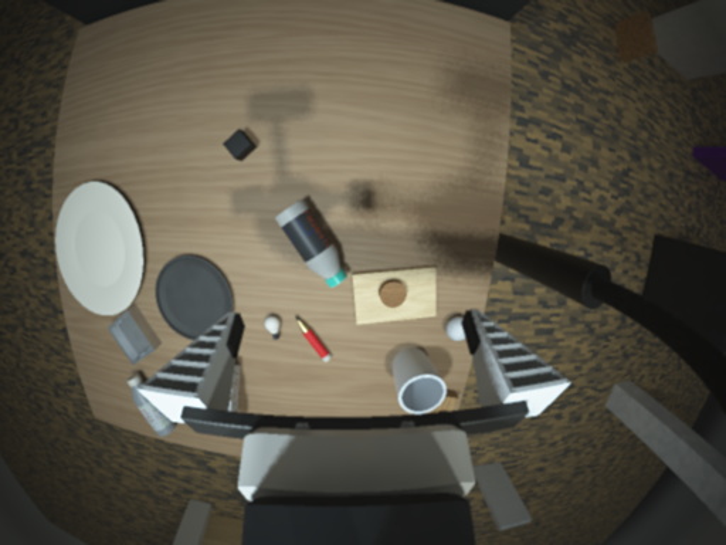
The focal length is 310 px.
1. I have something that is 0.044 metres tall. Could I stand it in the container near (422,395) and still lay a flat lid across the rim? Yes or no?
Yes
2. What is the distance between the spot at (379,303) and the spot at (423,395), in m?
0.164
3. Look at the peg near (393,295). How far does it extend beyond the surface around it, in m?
0.016
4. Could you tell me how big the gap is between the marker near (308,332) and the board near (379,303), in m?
0.064
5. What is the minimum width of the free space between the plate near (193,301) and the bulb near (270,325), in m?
0.054
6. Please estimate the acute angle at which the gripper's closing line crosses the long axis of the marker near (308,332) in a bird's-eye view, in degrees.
58
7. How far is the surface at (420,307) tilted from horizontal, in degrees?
0
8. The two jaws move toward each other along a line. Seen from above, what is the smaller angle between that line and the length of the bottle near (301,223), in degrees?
58
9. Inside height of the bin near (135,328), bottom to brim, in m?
0.022
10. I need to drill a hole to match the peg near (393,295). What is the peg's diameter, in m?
0.039
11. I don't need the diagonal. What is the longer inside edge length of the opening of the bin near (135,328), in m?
0.071
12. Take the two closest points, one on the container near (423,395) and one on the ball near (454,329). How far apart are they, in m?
0.047
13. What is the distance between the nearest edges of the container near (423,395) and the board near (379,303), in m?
0.056
